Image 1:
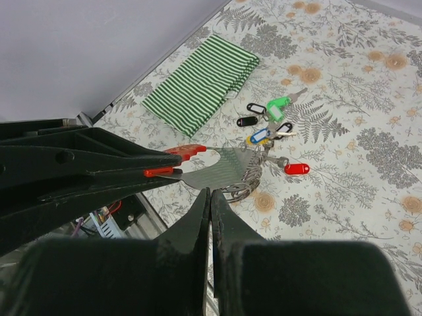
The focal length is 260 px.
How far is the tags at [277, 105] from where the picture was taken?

57.6cm.

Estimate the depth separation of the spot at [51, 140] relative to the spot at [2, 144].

2.5cm.

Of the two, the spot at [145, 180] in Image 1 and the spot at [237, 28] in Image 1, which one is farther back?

The spot at [237, 28] in Image 1.

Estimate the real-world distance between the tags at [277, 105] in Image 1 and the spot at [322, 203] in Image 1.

23.4cm.

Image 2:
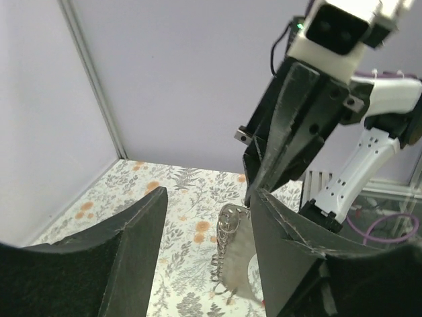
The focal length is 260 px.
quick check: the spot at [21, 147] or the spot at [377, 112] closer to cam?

The spot at [377, 112].

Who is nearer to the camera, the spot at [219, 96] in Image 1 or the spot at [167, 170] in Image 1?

The spot at [167, 170] in Image 1.

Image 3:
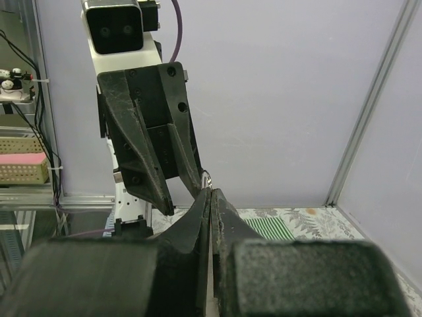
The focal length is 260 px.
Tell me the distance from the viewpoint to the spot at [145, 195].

20.7cm.

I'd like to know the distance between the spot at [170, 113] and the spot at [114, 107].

4.2cm.

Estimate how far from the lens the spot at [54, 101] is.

70.9cm.

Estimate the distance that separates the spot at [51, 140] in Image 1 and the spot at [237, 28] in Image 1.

68.1cm.

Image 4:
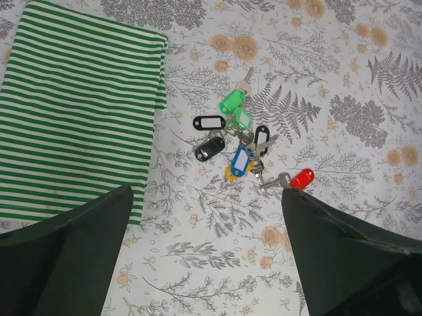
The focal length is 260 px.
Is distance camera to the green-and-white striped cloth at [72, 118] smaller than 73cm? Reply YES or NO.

YES.

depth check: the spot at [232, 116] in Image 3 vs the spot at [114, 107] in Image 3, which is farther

The spot at [232, 116] in Image 3.

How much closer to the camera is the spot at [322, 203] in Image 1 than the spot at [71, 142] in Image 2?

39.9cm.

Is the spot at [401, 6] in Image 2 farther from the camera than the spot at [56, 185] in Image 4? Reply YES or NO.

NO.

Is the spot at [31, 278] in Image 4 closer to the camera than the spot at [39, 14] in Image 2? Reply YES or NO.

YES.

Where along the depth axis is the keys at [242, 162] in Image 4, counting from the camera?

37.9cm.

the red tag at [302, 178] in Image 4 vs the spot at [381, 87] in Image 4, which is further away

The spot at [381, 87] in Image 4.

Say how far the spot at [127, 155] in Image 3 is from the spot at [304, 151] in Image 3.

83.5cm.

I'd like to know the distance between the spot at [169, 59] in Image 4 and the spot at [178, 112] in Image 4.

8.3cm.

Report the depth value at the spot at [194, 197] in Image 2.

81.4cm.

